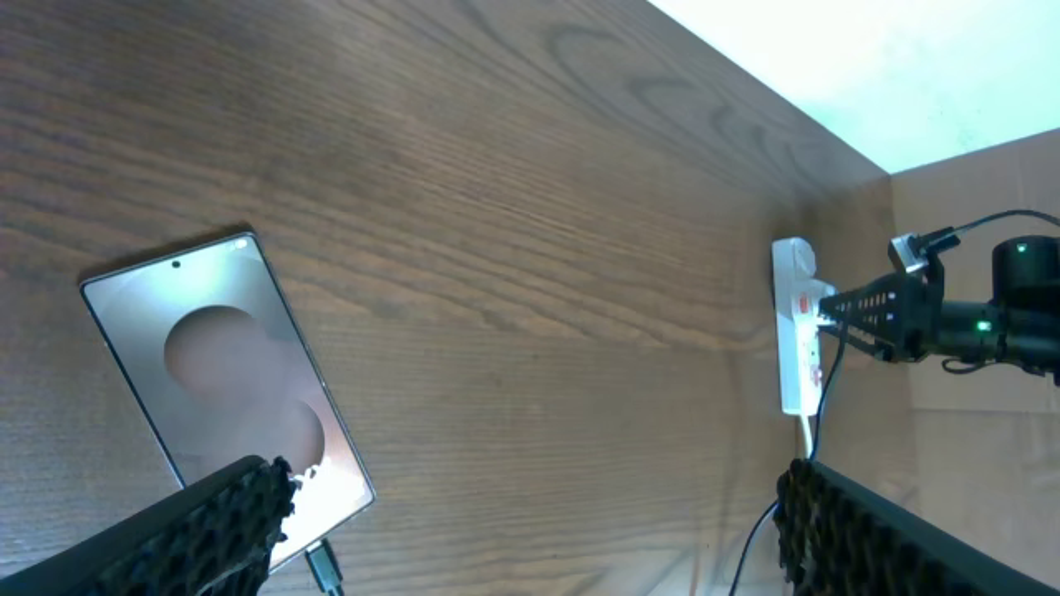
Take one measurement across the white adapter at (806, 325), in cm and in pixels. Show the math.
True span ≈ 20.4 cm
Endpoints: (802, 238), (811, 414)
Span in the image = sqrt((811 - 802)^2 + (414 - 238)^2) = 176 px
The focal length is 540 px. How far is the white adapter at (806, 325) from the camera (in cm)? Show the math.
Distance from the camera = focal length * true span / span in the image = 540 * 20.4 / 176 = 62.6 cm
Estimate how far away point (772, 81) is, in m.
0.695
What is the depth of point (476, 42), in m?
0.398
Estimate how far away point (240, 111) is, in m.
0.289
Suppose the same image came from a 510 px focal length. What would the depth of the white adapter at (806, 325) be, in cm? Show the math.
Distance from the camera = focal length * true span / span in the image = 510 * 20.4 / 176 = 59.1 cm
